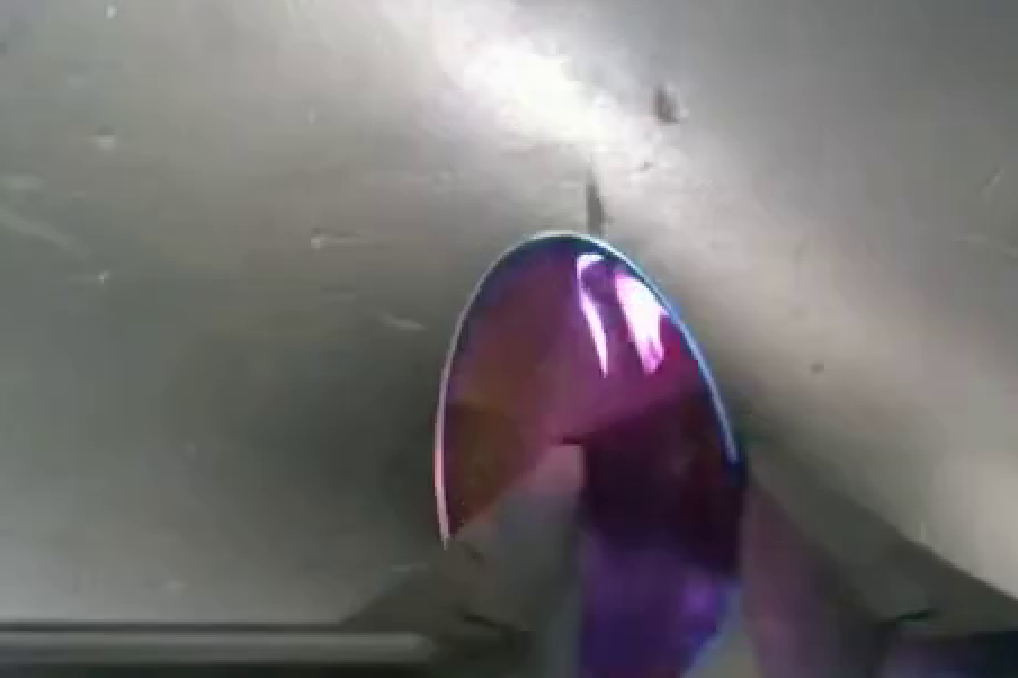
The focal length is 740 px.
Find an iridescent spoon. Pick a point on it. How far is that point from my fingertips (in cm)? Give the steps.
Where the fingertips would meet: pixel (652, 479), depth ≈ 10.9 cm
Iridescent spoon: pixel (575, 361), depth ≈ 10.0 cm
Ahead = object depth − fingertip depth = 10.0 − 10.9 = -0.9 cm
Right of the fingertips ≈ -1.1 cm
Down from the fingertips ≈ -1.8 cm
Distance = √(ahead² + right² + down²) = √((-0.9)² + (-1.1)² + (-1.8)²) = 2.3 cm
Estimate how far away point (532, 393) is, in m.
0.10
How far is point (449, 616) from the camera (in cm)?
6.0
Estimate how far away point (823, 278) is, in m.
0.10
